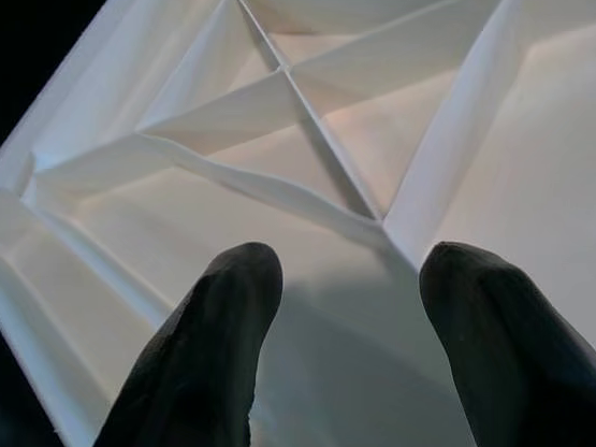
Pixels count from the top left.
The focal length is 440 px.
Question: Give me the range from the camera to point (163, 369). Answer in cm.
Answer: roughly 6.4 cm

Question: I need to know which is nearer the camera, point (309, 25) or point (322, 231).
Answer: point (322, 231)

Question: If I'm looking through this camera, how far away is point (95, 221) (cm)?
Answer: roughly 25.0 cm

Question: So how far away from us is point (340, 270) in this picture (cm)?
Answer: roughly 14.0 cm

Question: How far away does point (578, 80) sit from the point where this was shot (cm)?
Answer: roughly 13.0 cm

